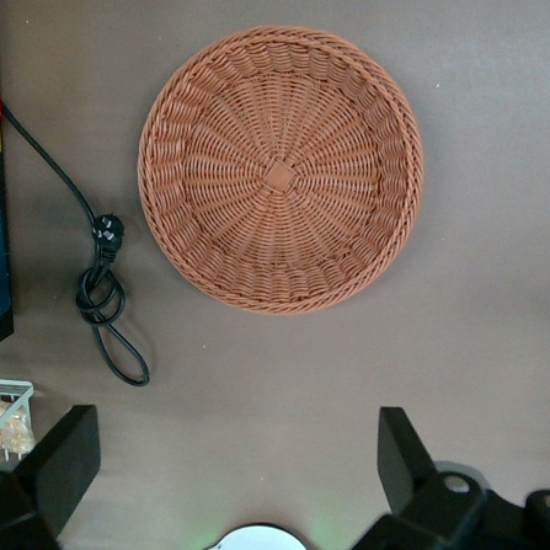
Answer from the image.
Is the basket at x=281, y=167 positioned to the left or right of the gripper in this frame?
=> right
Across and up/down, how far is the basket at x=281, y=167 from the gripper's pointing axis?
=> 18 millimetres to the right, 93 millimetres up
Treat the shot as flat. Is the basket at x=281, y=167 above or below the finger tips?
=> above
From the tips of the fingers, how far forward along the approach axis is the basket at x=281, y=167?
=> about 383 millimetres
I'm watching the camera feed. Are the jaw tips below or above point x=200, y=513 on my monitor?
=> above
